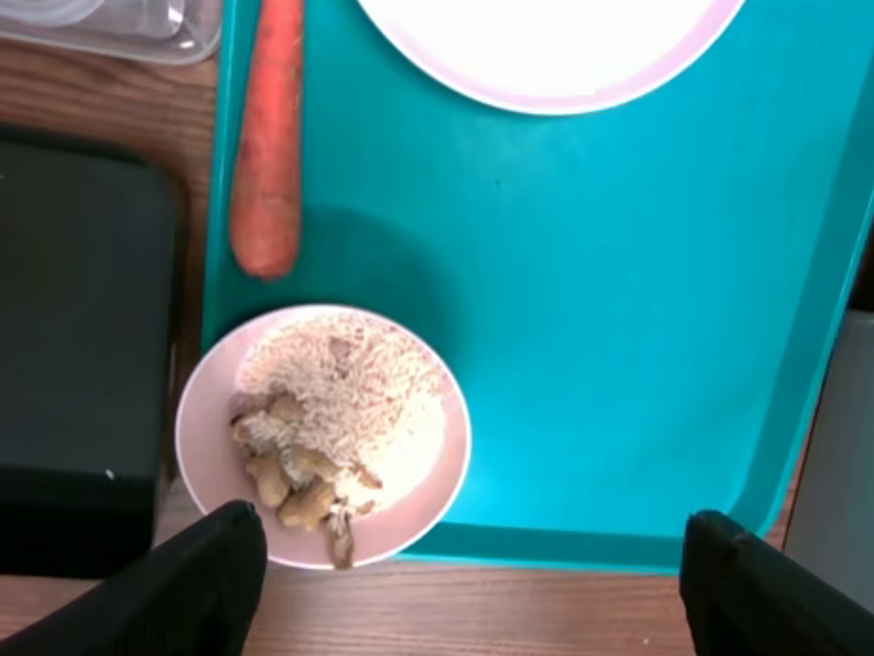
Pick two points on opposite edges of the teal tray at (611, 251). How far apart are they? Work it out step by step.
Actual size ≈ 30.5 cm
Edge pixels: (205, 273), (852, 273)
Size in the image = 852 - 205 = 647 px
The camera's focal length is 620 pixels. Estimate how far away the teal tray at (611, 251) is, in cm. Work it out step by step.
Distance = focal length × actual size / size in the image = 620 × 30.5 / 647 = 29.2 cm
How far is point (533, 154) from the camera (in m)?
0.280
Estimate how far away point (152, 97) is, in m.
0.255
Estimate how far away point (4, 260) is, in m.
0.262
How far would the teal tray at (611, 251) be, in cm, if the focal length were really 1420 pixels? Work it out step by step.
Distance = focal length × actual size / size in the image = 1420 × 30.5 / 647 = 66.9 cm
